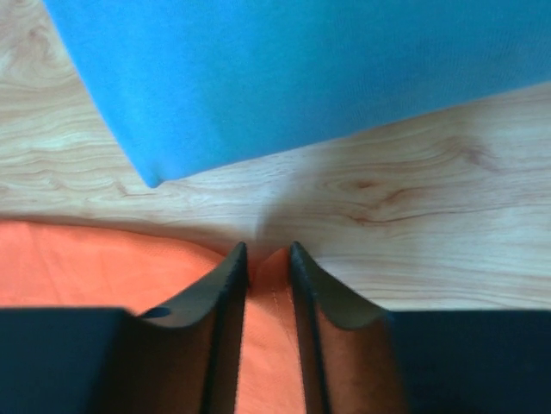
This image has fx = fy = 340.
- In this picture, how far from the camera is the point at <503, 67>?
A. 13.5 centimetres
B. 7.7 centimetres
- B
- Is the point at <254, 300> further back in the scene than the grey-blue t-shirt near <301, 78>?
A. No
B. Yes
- B
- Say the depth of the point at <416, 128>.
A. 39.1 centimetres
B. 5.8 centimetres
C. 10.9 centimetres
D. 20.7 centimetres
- C
